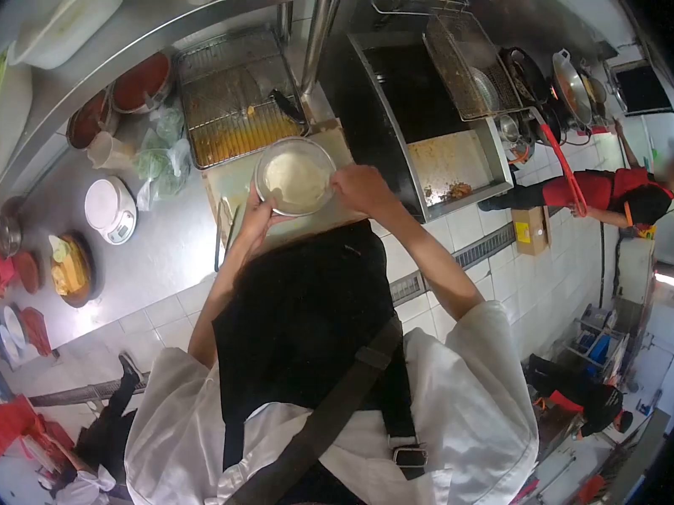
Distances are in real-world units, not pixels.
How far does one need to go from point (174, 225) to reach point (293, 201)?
0.318 metres

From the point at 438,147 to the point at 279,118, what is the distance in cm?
49.9

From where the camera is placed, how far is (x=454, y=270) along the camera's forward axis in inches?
16.27

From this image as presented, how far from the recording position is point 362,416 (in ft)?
0.631

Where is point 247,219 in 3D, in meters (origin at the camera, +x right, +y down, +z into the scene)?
(-0.171, -0.063, 0.473)

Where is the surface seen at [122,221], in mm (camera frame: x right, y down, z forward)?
(-562, -83, 506)

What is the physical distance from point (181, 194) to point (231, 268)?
11.24 inches

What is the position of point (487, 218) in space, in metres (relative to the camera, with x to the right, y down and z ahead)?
(1.119, -0.247, 1.678)

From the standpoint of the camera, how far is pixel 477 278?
175.3 centimetres

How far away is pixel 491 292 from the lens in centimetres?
174.8

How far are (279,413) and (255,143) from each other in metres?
0.577

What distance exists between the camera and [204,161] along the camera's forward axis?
0.552 meters

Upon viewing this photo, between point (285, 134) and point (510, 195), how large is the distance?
1.851 m

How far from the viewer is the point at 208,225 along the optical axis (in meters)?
0.581

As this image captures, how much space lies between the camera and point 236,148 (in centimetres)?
56.8

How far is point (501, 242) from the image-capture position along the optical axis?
5.776 ft

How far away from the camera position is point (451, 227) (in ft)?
5.413
